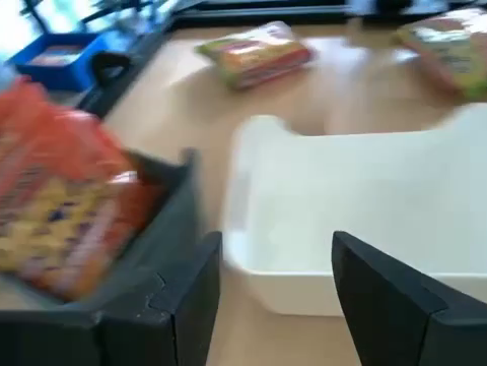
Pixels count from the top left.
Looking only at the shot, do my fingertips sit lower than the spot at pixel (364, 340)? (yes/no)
No.

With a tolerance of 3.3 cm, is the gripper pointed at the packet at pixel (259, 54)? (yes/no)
no

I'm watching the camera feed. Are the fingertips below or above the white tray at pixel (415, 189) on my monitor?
Below.

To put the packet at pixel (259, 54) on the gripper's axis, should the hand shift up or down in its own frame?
Up.

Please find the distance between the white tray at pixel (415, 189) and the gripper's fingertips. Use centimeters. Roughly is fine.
Approximately 23 cm.

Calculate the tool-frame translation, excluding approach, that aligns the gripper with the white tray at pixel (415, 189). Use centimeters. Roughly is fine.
14 cm right and 5 cm down.

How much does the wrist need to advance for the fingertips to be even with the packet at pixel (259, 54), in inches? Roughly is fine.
14 in.

